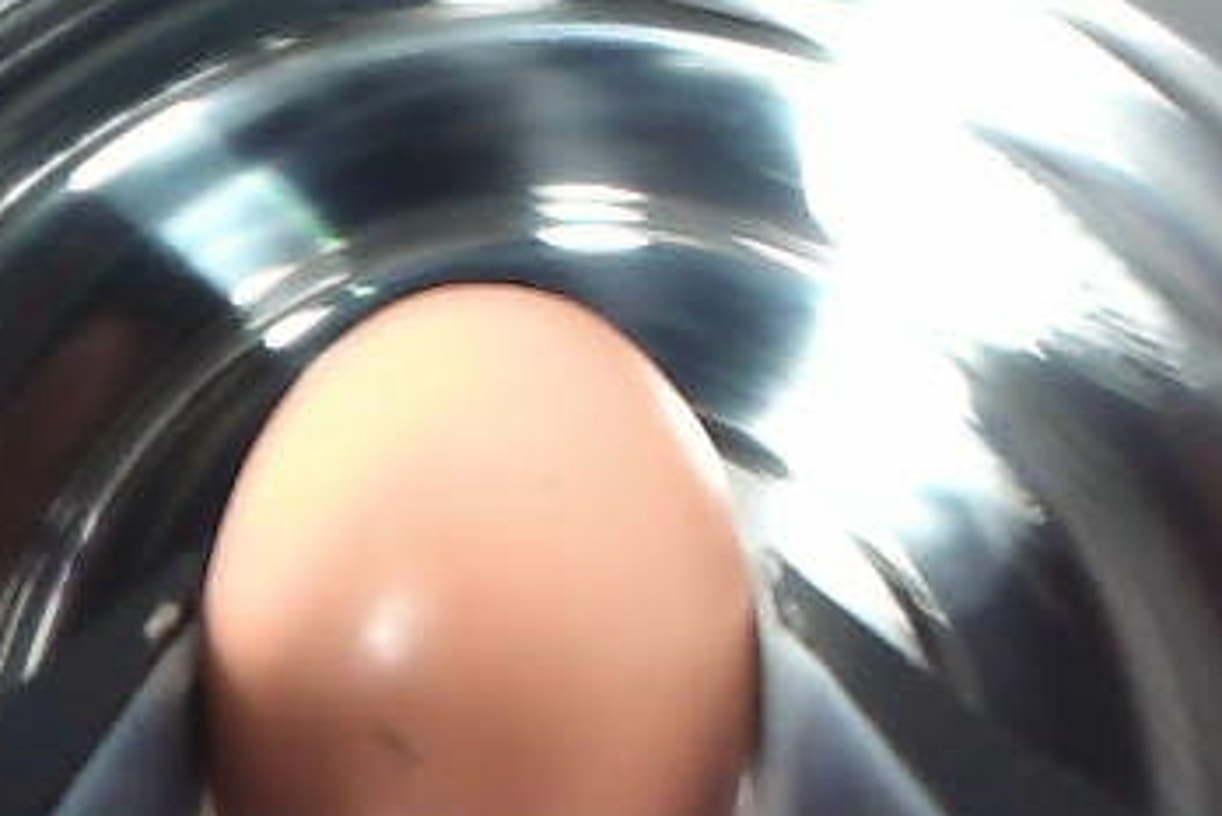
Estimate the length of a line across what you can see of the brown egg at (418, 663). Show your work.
Actual size ≈ 4.0 cm
Opposite edges: (204, 675), (753, 646)
Size in pixels = sqrt((753 - 204)^2 + (675 - 646)^2) = 550 px
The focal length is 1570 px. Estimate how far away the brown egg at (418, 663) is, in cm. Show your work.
Distance from the camera = focal length * actual size / size in pixels = 1570 * 4.0 / 550 = 11.4 cm
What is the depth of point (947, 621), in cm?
24.1
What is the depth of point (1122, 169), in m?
0.189
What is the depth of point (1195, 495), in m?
0.198
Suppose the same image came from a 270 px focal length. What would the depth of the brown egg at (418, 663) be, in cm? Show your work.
Distance from the camera = focal length * actual size / size in pixels = 270 * 4.0 / 550 = 2.0 cm
